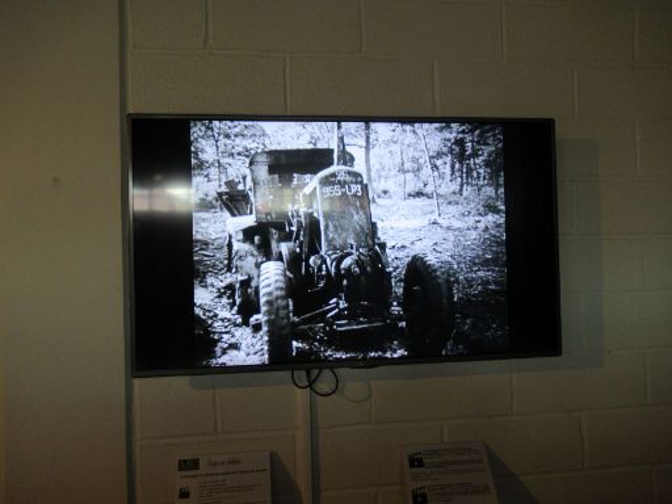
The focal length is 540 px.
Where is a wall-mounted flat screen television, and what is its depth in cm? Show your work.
Pixel: (340, 240)
Edges: (131, 248), (553, 236)
Apparent size = sqrt((553 - 131)^2 + (248 - 236)^2) = 422 px
Real size ≈ 122.0 cm
Distance from the camera = focal length * real size / apparent size = 540 * 122.0 / 422 = 156.1 cm
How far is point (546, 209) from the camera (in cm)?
165.7
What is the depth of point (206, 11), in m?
1.67
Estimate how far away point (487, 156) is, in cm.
162.5
